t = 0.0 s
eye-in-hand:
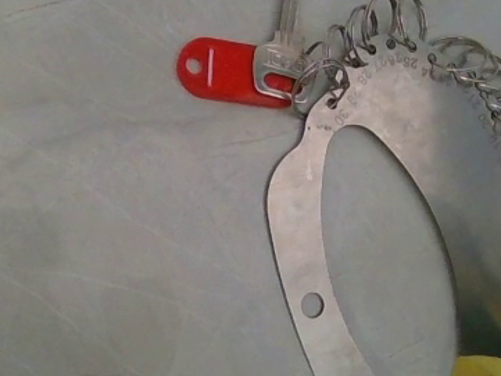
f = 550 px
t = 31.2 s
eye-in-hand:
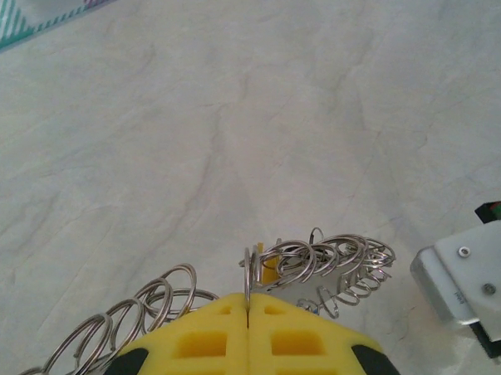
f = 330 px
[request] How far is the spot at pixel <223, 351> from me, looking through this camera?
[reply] Approx. 6.9 cm
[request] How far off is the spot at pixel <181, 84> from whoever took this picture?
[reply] Approx. 40.2 cm
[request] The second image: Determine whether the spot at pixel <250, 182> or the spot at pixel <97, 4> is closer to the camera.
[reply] The spot at pixel <250, 182>
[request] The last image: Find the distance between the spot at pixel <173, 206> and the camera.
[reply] Approx. 31.6 cm
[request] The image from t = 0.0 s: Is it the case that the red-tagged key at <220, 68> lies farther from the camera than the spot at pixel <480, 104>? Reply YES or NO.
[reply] NO
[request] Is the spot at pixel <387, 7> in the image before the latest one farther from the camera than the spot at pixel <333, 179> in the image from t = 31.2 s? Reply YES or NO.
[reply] NO
